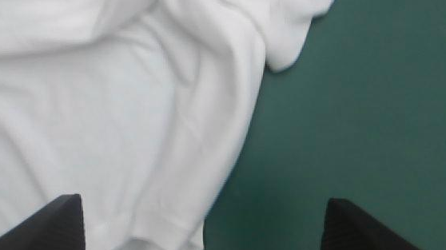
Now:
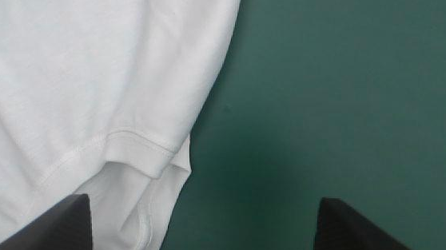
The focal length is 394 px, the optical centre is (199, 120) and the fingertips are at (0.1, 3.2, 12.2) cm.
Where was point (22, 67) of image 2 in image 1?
[66, 153]
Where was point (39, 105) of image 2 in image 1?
[78, 185]
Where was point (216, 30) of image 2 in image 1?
[232, 137]
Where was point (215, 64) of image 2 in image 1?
[230, 163]
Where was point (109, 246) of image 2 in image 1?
out of view
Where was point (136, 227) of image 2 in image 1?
out of view
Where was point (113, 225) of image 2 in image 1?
out of view
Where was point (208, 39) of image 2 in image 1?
[225, 144]
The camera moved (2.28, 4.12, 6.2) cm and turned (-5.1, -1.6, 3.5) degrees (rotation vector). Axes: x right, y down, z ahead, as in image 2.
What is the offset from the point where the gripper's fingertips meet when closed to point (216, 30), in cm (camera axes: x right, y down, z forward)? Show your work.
In image 1: (232, 137)
Lens distortion: small
Corrected for the turn = (232, 137) rotated by (5.1, 1.6, -3.5) degrees = (243, 100)
Shift in y = 100 - 30 = 70 px
Pixels from centre = 100 - 120 = -20 px
Depth = (focal length × move down - pixels from centre × move ahead) / shift = (394 × 4.12 - (-20) × 6.2) / 70 = (1623.28 - (-124)) / 70 = 1747.28 / 70 = 25.0 cm
Right of the camera = (x - centre x) × depth / focal length = (216 - 199) × 25.0 / 394 = 1.1 cm
Down from the camera = (y - centre y) × depth / focal length = (30 - 120) × 25.0 / 394 = -5.7 cm
Offset = (right, down, depth) - fingertips = (1.1, -5.7, 25.0) - (0.1, 3.2, 12.2) = (1.0, -8.9, 12.8) cm
Between the fingers? no
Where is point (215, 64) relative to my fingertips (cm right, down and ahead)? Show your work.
In image 1: (230, 163)
Lens distortion: small
Corrected for the turn = (230, 163) rotated by (5.1, 1.6, -3.5) degrees = (242, 126)
Shift in y = 126 - 64 = 62 px
Pixels from centre = 126 - 120 = 6 px
Depth = (focal length × move down - pixels from centre × move ahead) / shift = (394 × 4.12 - 6 × 6.2) / 62 = (1623.28 - 37.2) / 62 = 1586.08 / 62 = 25.6 cm
Right of the camera = (x - centre x) × depth / focal length = (215 - 199) × 25.6 / 394 = 1.0 cm
Down from the camera = (y - centre y) × depth / focal length = (64 - 120) × 25.6 / 394 = -3.6 cm
Offset = (right, down, depth) - fingertips = (1.0, -3.6, 25.6) - (0.1, 3.2, 12.2) = (0.9, -6.8, 13.4) cm
Between the fingers? no
